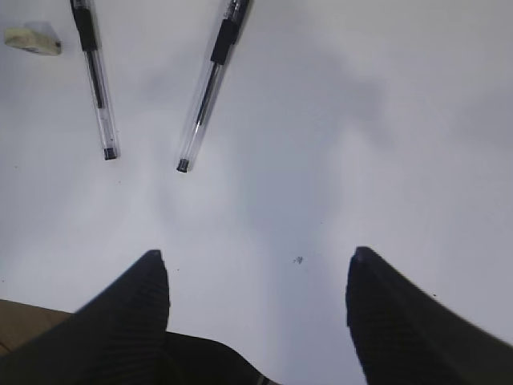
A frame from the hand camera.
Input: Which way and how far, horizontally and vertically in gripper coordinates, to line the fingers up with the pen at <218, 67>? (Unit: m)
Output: Left by 0.022 m, up by 0.028 m
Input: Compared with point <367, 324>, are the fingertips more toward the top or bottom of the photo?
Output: Top
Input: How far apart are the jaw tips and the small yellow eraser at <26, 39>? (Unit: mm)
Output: Approximately 253 mm
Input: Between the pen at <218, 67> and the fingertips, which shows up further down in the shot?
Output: The fingertips
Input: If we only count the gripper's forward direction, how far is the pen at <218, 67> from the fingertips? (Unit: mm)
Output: Approximately 191 mm
